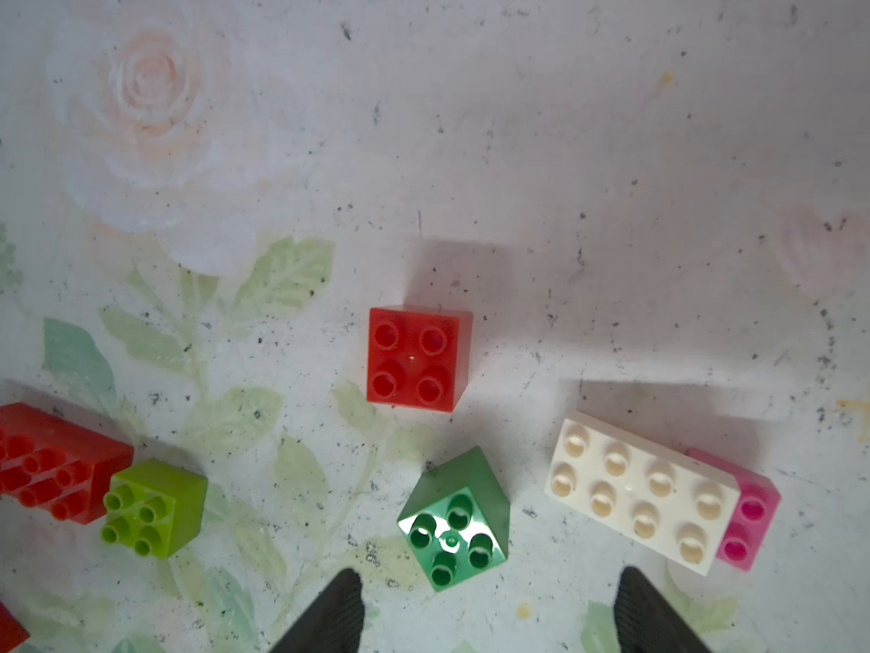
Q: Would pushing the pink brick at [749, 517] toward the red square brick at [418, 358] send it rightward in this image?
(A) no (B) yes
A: (A)
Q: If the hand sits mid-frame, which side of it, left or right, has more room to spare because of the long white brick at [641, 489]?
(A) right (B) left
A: (B)
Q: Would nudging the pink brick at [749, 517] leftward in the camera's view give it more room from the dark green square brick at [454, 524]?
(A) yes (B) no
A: (B)
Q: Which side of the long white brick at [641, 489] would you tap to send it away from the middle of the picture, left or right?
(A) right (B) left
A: (B)
